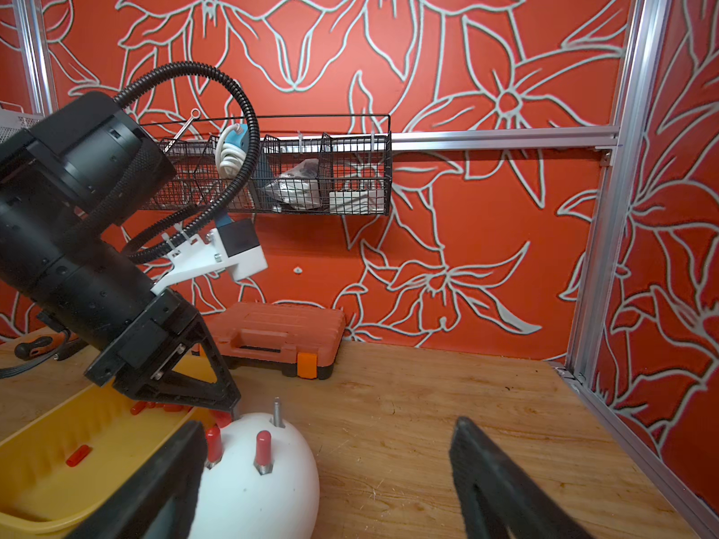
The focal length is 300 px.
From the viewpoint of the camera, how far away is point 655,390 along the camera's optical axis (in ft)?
1.672

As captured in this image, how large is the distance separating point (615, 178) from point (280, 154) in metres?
0.634

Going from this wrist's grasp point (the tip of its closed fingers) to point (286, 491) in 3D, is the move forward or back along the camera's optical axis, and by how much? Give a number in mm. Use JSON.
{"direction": "forward", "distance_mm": 145}

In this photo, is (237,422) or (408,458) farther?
(408,458)

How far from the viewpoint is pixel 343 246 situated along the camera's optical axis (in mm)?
720

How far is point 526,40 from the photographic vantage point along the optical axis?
0.592 metres

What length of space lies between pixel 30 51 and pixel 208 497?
3.289ft

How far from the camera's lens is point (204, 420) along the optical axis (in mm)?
342

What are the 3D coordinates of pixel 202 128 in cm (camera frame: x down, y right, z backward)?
(-29.4, -35.3, -63.5)

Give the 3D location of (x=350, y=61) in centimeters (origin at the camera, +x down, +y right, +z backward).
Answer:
(-39.3, -2.2, -60.3)

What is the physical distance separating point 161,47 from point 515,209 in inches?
32.96

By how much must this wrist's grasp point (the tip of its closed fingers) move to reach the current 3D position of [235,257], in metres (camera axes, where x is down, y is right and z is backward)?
(-0.060, -0.110, -0.181)

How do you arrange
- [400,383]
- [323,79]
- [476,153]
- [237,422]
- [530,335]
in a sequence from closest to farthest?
[237,422]
[400,383]
[323,79]
[476,153]
[530,335]

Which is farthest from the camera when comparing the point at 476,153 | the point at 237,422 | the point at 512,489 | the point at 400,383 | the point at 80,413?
the point at 476,153

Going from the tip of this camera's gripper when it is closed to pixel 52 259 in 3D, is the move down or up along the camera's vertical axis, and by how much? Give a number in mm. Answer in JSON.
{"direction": "up", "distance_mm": 55}

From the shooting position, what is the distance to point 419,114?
0.628 m

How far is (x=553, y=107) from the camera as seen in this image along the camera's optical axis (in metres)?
0.616

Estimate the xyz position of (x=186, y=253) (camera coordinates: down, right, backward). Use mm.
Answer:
(-14, -159, -260)

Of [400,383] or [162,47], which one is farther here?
[162,47]

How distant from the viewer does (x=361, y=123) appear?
2.073 ft

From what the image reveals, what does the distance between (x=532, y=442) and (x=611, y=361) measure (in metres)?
0.279

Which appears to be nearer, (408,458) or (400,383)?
(408,458)

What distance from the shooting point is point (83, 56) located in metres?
0.634

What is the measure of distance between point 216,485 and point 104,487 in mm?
202

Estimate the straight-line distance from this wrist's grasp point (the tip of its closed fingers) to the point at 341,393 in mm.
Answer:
433

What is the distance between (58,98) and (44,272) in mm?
817

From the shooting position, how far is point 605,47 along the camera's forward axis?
1.919 feet
